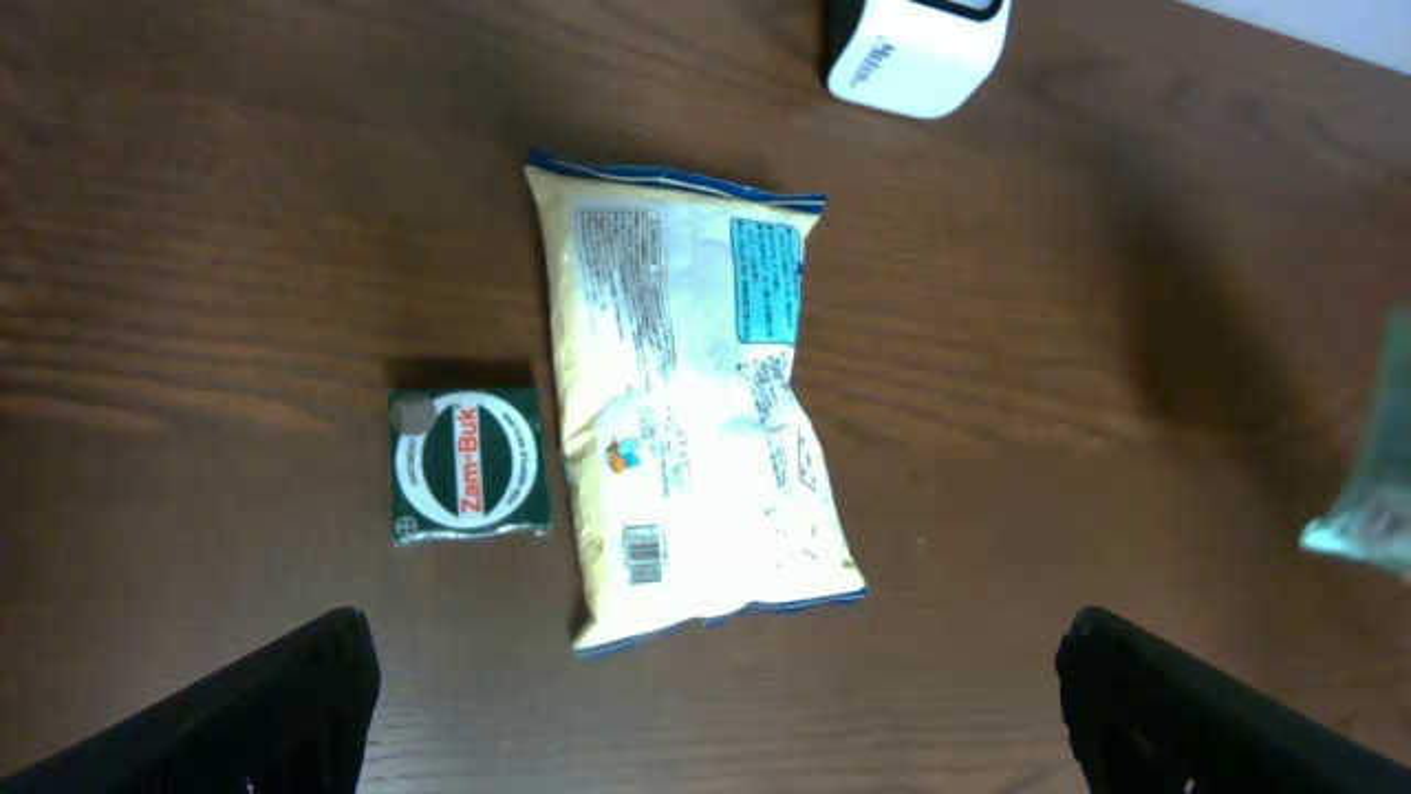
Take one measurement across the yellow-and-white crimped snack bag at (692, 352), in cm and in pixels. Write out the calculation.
Physical size: about 19.6 cm
Edges: (673, 171), (720, 616)
Size in the image = sqrt((720 - 673)^2 + (616 - 171)^2) = 447 px
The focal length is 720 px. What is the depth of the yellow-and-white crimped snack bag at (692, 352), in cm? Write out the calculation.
Distance = focal length * physical size / size in the image = 720 * 19.6 / 447 = 31.6 cm
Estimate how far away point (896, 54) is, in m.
0.384
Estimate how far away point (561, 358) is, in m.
0.315
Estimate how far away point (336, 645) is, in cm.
8.5
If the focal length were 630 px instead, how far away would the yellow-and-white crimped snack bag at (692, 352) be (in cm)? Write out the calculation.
Distance = focal length * physical size / size in the image = 630 * 19.6 / 447 = 27.6 cm
